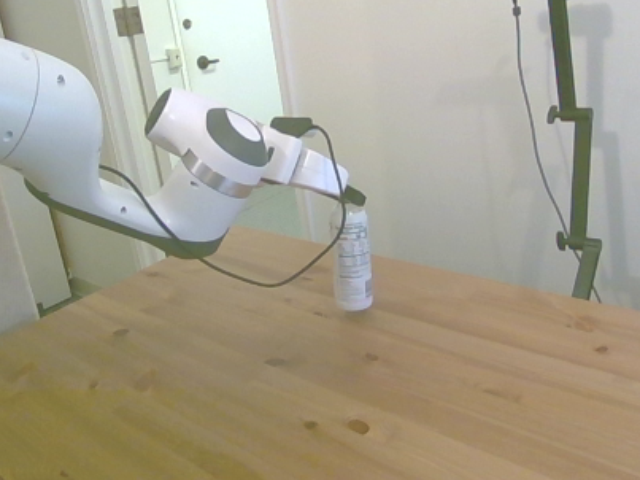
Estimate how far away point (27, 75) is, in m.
0.527
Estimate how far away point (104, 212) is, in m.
0.657
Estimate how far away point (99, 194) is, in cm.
64.0
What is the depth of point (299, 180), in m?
0.816
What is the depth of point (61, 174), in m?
0.587
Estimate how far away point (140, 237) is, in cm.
70.8
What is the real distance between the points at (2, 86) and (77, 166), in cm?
10.8
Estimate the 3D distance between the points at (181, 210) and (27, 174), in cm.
18.9
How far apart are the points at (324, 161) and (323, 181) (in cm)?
2.7
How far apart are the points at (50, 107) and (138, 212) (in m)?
0.187
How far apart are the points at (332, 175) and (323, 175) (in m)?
0.014
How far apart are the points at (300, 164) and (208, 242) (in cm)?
15.8
